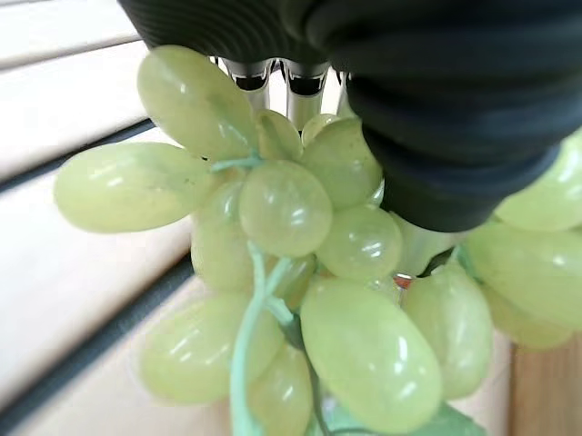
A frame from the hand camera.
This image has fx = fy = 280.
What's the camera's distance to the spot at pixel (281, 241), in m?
about 0.07 meters
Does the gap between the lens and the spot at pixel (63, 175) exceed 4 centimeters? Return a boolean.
true
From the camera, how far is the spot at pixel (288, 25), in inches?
about 2 inches
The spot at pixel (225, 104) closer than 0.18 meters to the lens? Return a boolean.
true
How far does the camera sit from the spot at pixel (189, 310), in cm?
about 9 centimeters
